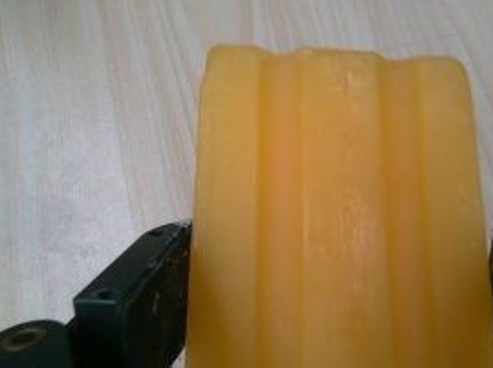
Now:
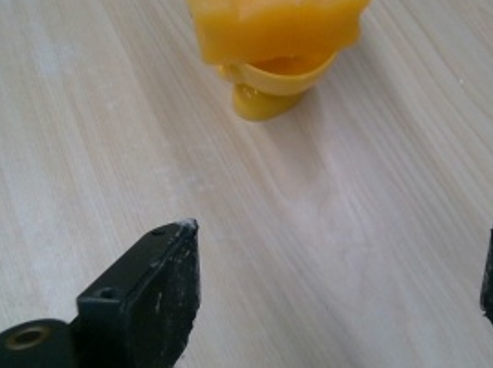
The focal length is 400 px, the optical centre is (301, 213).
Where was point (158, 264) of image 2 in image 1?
on the gripper
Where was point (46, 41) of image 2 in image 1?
[34, 189]
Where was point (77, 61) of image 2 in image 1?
[67, 232]
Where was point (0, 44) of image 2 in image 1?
out of view
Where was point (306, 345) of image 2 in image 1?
out of view
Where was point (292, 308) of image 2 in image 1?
out of view
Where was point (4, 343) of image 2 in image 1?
on the gripper
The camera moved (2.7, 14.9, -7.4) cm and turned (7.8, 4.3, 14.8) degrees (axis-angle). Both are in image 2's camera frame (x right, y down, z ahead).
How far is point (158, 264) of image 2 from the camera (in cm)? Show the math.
Match in image 1: it moves with the camera, so can't triangulate
Depth by eye: about 7.5 cm
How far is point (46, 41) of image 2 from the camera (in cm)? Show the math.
Match in image 1: (34, 189)
Lens distortion: small
With the camera's turn undone = (34, 189) rotated by (-7.8, -4.3, -14.8) degrees = (-5, 321)
Shift in y = 321 - 41 = 280 px
Pixels from centre = 321 - 213 = 108 px
Depth = (focal length * move down - pixels from centre * move ahead) / shift = (400 * 14.9 - 108 * (-7.4)) / 280 = (5960 - (-799.2)) / 280 = 6759.2 / 280 = 24.1 cm
